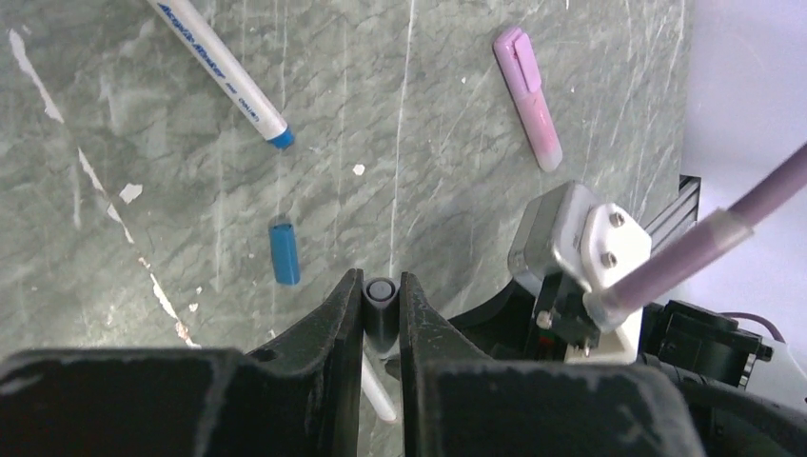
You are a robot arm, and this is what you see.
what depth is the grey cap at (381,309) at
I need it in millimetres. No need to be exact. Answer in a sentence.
From the viewpoint of this photo, the grey cap at (381,309) is 125 millimetres away.
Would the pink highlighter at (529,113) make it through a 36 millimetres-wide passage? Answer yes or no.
Yes.
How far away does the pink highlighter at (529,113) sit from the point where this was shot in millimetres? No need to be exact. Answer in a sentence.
The distance from the camera to the pink highlighter at (529,113) is 305 millimetres.
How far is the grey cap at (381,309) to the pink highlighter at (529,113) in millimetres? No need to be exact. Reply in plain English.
Straight-line distance, the grey cap at (381,309) to the pink highlighter at (529,113): 234 millimetres.
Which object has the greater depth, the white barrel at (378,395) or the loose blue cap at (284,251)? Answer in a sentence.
Comparing the white barrel at (378,395) with the loose blue cap at (284,251), the object at greater depth is the white barrel.
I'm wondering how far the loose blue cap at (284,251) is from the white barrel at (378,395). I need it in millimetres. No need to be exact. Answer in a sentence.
The white barrel at (378,395) and the loose blue cap at (284,251) sit about 128 millimetres from each other.
